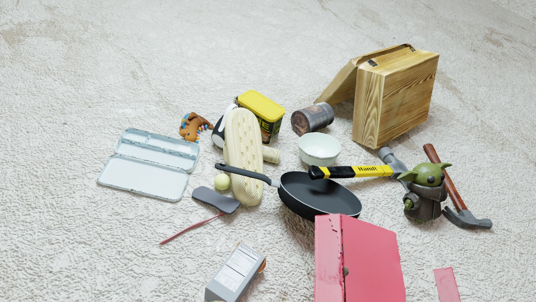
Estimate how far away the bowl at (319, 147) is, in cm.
104.7
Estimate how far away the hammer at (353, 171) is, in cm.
101.0
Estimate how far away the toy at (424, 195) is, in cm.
95.9
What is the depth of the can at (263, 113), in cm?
108.7
